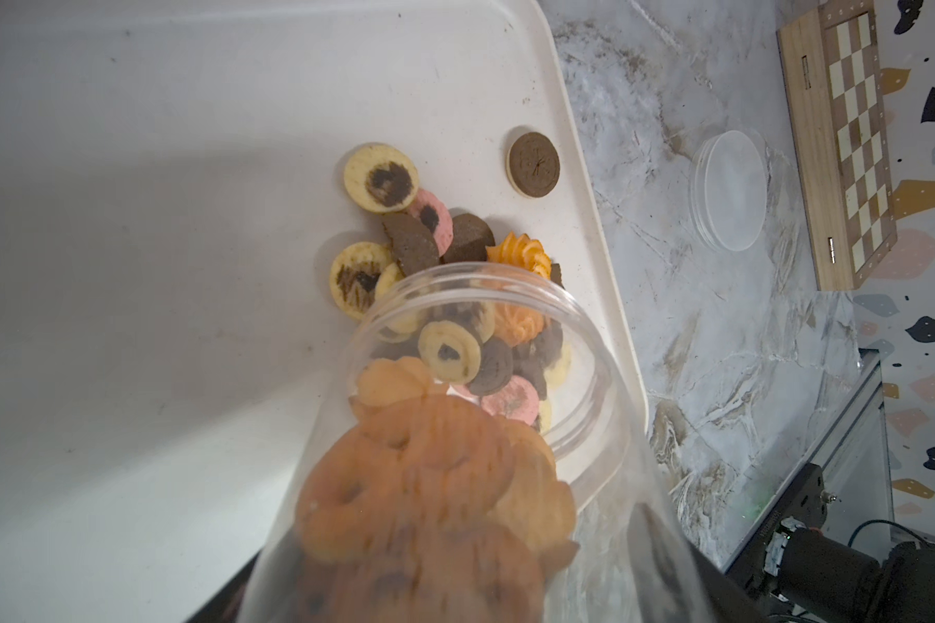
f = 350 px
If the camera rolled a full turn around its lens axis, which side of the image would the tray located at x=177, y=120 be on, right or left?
Left

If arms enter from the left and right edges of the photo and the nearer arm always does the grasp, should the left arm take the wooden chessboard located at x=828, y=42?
No

